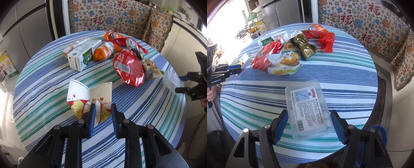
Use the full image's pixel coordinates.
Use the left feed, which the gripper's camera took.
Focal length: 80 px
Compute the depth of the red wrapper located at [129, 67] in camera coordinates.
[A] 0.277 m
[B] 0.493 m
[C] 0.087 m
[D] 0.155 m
[D]
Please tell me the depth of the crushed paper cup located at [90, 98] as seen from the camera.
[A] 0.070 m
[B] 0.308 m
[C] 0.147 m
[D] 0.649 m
[C]
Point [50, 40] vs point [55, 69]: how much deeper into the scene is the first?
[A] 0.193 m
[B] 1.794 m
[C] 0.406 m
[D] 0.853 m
[C]
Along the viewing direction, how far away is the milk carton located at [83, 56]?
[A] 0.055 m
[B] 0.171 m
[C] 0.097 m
[B]
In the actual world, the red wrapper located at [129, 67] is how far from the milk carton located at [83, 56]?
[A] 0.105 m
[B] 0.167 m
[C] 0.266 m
[A]
